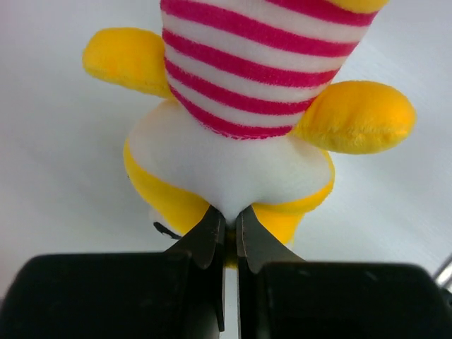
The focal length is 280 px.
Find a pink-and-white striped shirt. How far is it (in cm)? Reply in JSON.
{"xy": [248, 63], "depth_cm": 9.4}
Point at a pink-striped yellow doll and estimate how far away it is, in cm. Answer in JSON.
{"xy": [251, 113], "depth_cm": 10.6}
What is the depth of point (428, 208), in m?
0.317
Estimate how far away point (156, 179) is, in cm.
13.4
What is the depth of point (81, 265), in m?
0.034
